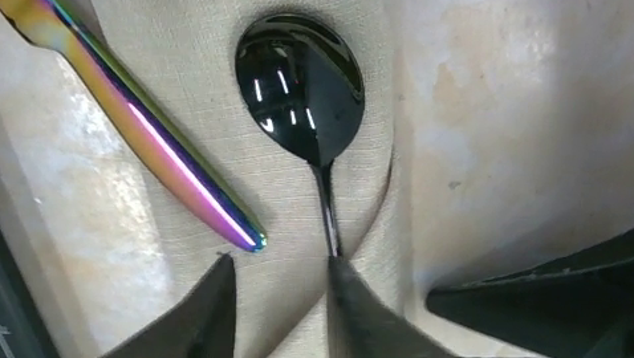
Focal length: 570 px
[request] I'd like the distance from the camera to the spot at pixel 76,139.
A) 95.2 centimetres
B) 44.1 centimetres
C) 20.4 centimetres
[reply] C)
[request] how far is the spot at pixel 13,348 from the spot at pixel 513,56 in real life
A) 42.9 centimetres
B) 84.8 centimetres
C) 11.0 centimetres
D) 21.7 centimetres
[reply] D)
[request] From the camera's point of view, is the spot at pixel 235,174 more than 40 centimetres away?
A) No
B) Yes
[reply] A)
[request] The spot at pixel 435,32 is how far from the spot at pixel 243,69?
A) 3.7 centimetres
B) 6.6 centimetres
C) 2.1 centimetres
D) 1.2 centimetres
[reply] B)
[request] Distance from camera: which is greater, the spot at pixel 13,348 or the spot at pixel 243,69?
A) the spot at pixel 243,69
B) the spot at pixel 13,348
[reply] B)
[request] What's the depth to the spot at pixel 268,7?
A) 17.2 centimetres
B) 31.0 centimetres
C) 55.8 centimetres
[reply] A)
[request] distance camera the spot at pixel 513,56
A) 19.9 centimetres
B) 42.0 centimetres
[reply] A)
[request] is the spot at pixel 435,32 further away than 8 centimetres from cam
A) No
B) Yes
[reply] B)
